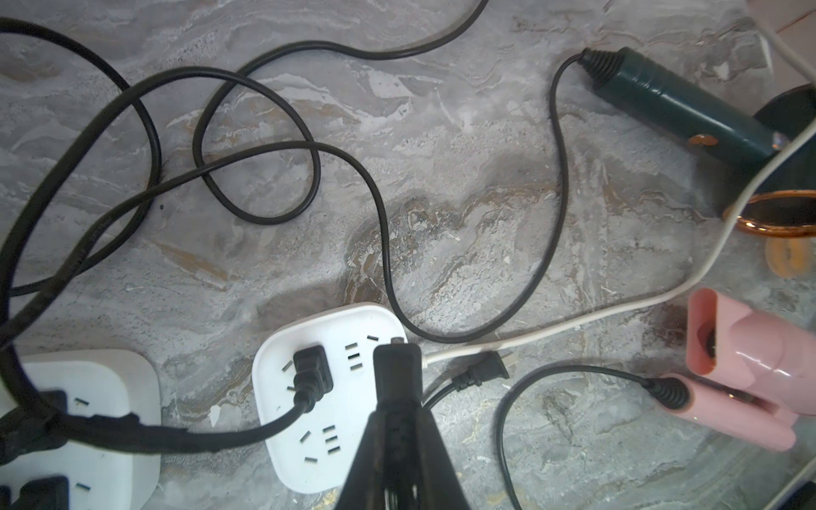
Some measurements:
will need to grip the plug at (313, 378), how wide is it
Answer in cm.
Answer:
The plug at (313, 378): about 2.2 cm.
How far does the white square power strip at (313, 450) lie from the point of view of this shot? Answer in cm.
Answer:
That's 17.1 cm.
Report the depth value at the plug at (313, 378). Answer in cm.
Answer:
It's 15.8 cm away.
